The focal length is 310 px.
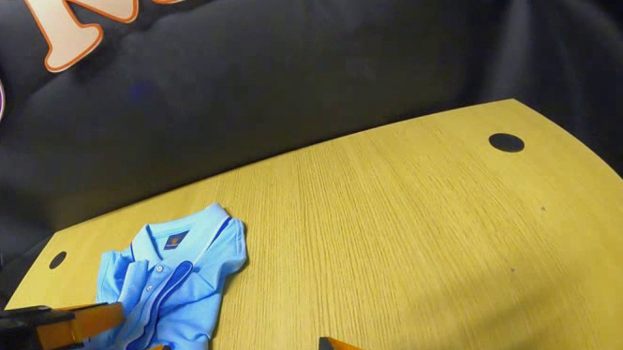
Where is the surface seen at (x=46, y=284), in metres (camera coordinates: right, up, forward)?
(-0.482, -0.214, 0.355)

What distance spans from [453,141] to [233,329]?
0.401m

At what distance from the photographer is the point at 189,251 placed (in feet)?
1.120

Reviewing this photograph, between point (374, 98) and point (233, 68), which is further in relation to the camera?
point (374, 98)

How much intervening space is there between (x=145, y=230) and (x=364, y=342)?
0.365 metres

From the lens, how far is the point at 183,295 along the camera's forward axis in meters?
0.264

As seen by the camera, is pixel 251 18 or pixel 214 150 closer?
pixel 251 18

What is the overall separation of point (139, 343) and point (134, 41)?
1.469 ft

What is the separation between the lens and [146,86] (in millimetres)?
388

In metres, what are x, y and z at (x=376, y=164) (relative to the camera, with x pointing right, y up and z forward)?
(0.090, 0.019, 0.412)

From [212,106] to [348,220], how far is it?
280mm

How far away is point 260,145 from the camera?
1.618 ft

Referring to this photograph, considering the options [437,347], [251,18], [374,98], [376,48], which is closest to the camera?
[437,347]

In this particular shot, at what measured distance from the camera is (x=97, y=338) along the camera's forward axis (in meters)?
0.220

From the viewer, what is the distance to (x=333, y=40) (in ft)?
1.319

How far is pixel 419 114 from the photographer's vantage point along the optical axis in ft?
1.647

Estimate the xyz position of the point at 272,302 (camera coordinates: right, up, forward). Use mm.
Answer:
(-33, -136, 256)

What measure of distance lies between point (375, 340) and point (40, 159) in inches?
24.48

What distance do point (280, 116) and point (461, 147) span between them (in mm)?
278

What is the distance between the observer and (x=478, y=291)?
214mm

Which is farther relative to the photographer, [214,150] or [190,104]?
[214,150]

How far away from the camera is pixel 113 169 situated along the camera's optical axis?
46.1 cm

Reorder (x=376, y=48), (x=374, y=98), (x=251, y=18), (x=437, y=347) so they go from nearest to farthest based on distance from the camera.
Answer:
(x=437, y=347)
(x=251, y=18)
(x=376, y=48)
(x=374, y=98)
